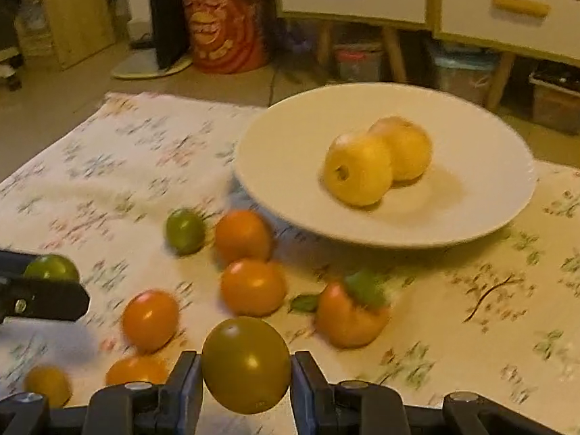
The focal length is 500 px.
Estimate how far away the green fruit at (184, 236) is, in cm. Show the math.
Actual size ~ 3.1 cm
Opposite edges: (184, 208), (184, 255)
Apparent size = 255 - 208 = 47 px
Depth = focal length * actual size / apparent size = 500 * 3.1 / 47 = 33.0 cm
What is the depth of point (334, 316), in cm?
25.7
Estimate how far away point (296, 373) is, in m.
0.125
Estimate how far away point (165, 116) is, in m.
0.500
